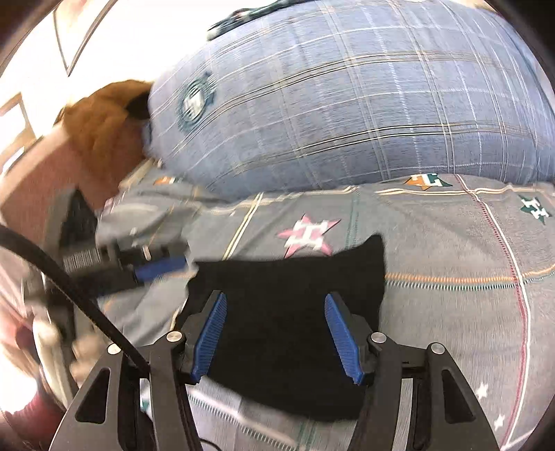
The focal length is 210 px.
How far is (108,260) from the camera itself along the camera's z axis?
0.111 m

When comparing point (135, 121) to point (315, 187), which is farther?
point (135, 121)

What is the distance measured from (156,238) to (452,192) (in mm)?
612

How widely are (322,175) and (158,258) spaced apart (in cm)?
37.2

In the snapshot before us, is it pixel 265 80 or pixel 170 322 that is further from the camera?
pixel 265 80

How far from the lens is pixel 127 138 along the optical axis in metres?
0.556

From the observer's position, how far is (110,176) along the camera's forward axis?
0.511 m

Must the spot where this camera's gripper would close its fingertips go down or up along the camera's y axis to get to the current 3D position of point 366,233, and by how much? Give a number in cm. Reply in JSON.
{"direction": "up", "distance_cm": 4.3}

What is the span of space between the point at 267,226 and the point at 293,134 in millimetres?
199

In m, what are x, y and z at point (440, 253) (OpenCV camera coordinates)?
(0.201, 0.018, 0.200)

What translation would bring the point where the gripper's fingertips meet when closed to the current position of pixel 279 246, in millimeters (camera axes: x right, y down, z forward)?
(7, -25, 199)

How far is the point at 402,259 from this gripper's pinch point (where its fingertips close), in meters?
0.179

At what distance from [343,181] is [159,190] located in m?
0.464

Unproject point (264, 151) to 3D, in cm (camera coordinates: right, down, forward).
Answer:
(-2.1, -19.2, 44.2)

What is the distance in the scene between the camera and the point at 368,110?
12.67 inches

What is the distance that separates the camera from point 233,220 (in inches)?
18.00

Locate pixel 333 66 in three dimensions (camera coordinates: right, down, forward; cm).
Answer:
(11.6, -33.6, 30.2)

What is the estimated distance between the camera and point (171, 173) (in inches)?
22.14

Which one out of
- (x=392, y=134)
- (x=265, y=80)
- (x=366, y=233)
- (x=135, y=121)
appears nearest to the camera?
(x=366, y=233)

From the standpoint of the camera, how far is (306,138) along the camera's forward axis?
39.6 cm

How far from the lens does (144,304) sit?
0.350 m

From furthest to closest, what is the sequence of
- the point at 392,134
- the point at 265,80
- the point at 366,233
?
1. the point at 265,80
2. the point at 392,134
3. the point at 366,233

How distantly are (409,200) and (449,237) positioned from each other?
107mm

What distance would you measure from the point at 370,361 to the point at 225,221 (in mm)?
435

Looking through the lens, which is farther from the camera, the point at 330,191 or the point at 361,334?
the point at 330,191

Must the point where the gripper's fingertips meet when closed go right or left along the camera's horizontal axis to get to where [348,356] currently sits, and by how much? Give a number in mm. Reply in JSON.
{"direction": "right", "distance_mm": 29}

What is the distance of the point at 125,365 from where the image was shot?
52 mm
